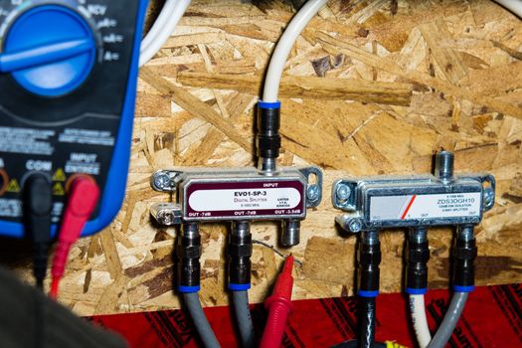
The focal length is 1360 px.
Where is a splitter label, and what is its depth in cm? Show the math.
Position in the image: (245, 199)
Edge pixels: (185, 201), (302, 197)
Span in the image = sqrt((302 - 185)^2 + (201 - 197)^2) = 117 px
Physical span: about 5.5 cm
Depth = focal length * physical span / span in the image = 1360 * 5.5 / 117 = 63.9 cm
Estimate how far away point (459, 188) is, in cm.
66.2
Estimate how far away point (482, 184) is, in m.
0.684
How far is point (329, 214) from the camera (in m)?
0.677
